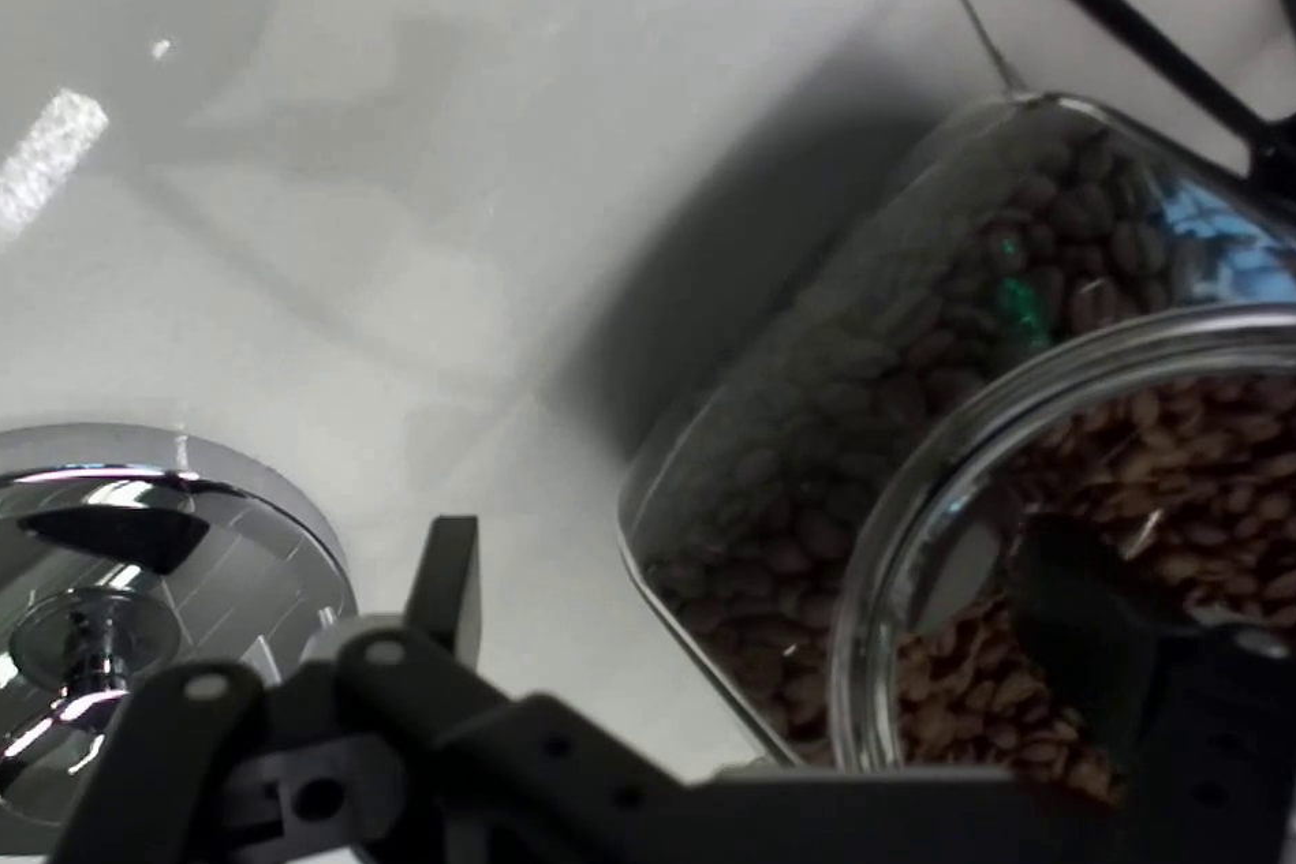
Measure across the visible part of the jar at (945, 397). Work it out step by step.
Physical span: about 12.8 cm
Edges: (658, 616), (1234, 179)
Apparent span = sqrt((1234 - 658)^2 + (616 - 179)^2) = 723 px
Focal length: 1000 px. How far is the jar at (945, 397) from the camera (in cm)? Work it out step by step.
Depth = focal length * physical span / apparent span = 1000 * 12.8 / 723 = 17.7 cm
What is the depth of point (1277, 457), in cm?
22.2
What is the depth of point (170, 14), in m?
0.182
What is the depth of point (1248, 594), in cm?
24.3
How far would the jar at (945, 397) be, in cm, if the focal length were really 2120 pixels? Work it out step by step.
Depth = focal length * physical span / apparent span = 2120 * 12.8 / 723 = 37.5 cm
